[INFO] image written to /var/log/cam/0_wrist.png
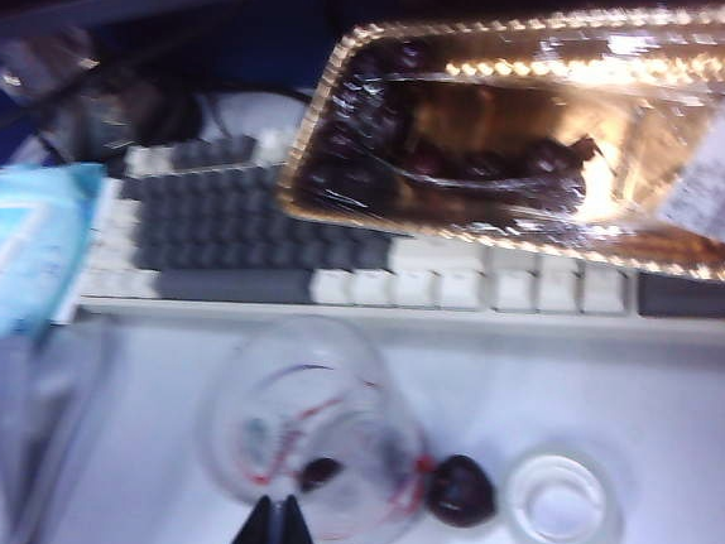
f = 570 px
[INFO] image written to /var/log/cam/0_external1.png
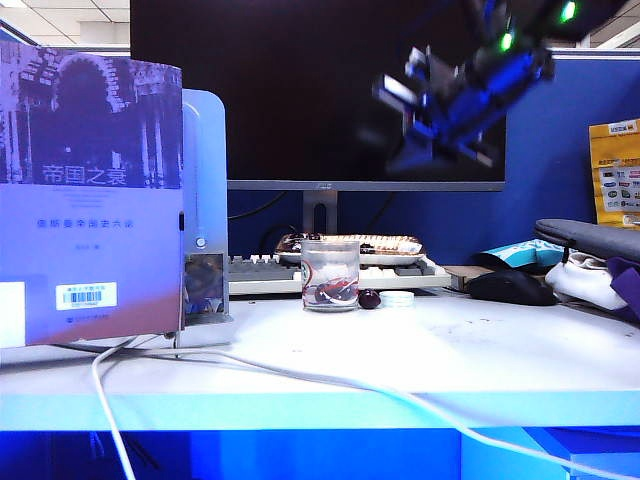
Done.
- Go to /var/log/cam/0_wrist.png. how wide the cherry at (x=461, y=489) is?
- It's about 2.8 cm across.
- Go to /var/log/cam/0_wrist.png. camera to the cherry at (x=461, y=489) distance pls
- Depth: 24.8 cm.
